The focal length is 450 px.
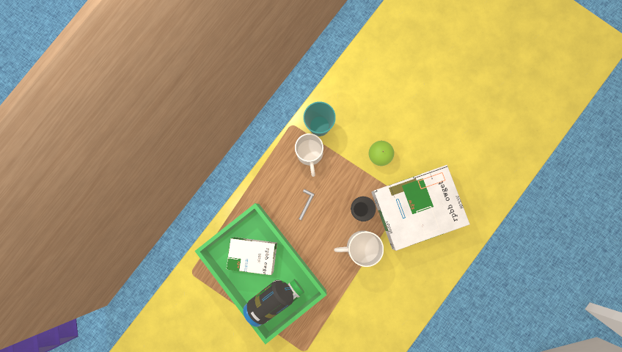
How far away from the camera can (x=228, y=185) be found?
2153 mm

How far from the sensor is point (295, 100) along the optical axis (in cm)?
218.3

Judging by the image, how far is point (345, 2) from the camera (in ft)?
7.294

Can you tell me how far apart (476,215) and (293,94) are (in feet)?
3.970

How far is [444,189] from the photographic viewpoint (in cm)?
117.6

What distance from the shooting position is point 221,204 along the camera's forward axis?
214.5 centimetres

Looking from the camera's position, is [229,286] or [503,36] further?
[503,36]

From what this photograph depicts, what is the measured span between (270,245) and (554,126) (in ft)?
2.794

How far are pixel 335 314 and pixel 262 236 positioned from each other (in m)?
0.291

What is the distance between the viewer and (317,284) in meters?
1.148

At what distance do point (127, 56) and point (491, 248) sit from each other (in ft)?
5.835

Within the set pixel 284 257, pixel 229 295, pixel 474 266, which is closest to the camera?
pixel 229 295

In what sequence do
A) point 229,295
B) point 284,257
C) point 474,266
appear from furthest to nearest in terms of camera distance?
point 474,266 → point 284,257 → point 229,295

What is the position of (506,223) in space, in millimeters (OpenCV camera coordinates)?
(921, 223, 2107)

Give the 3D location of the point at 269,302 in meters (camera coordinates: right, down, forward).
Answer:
(-0.101, 0.307, 1.086)

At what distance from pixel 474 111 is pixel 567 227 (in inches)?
47.18

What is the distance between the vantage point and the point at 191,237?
7.000 ft

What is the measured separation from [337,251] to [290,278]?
16.0cm

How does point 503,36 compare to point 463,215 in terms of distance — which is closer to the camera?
point 463,215

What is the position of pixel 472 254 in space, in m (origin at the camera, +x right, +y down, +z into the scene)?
(0.442, 0.215, 1.222)

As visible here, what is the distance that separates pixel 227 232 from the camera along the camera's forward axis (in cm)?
121.5

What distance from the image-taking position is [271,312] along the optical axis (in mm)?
1095
